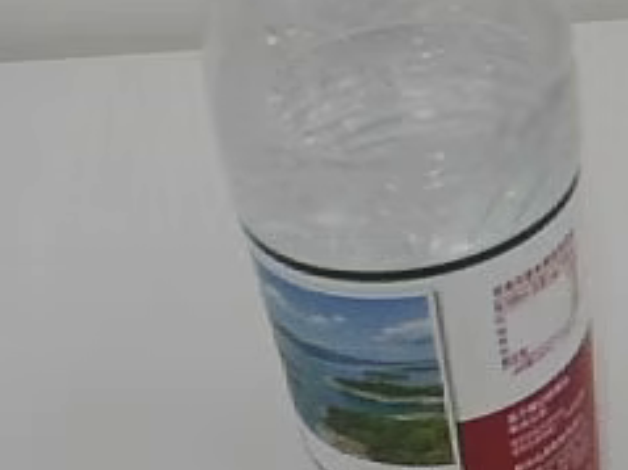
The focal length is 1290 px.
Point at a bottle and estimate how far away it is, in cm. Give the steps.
Location: (408, 253)
Edges: (236, 217), (577, 189)
Span in the image = √((577 - 236)² + (217 - 189)²) = 342 px
Real span ≈ 5.8 cm
Distance = focal length × real span / span in the image = 1290 × 5.8 / 342 = 21.9 cm
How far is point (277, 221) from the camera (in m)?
0.218
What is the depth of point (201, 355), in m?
0.398
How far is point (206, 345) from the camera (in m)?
0.402
